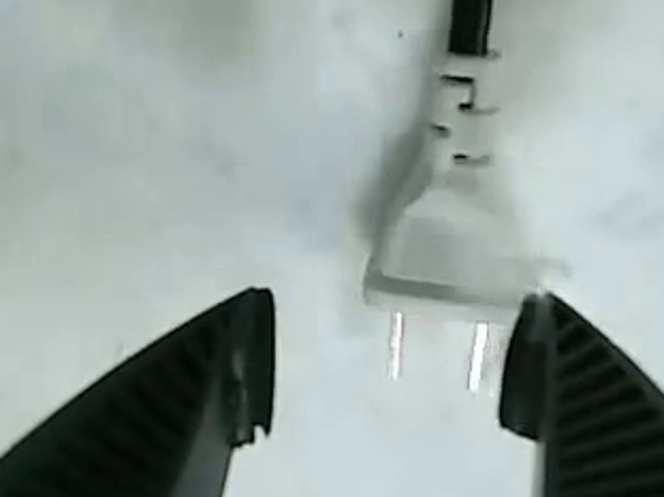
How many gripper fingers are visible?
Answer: Two
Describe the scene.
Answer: A white electrical plug with metal prongs pointing down lies between two black, ridged gripper fingers, closer to the right one. A dark cord runs from the plug to the top of the view. The background is a plain, whitish surface.
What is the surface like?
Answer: Plain and whitish
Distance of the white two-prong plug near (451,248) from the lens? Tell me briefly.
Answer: Roughly 6.1in.
